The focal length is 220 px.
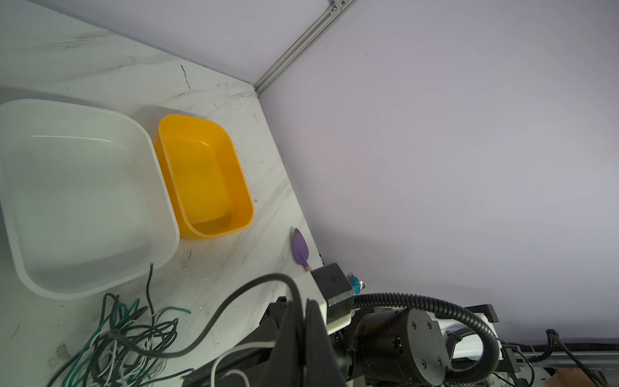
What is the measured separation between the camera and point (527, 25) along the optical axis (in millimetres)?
475

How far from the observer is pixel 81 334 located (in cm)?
27.9

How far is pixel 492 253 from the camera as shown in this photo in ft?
1.842

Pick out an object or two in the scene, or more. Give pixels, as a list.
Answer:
- black cable (234,298)

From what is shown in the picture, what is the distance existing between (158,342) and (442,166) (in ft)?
2.335

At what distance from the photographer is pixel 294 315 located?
0.082 meters

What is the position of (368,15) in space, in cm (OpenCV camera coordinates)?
(19.1, -48.0, 63.7)

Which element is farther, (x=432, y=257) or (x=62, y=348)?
(x=432, y=257)

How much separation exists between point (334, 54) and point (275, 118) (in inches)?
11.82

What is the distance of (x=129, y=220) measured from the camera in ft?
1.183

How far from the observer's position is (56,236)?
0.952 feet

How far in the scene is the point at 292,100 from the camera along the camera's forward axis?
81.0 cm

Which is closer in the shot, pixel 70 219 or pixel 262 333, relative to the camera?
pixel 262 333

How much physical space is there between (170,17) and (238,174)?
0.380m

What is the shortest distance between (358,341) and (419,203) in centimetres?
50.8

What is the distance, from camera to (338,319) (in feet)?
0.555

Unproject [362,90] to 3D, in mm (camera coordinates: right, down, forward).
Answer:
(181, -292, 676)

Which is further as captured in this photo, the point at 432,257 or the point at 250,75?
the point at 250,75
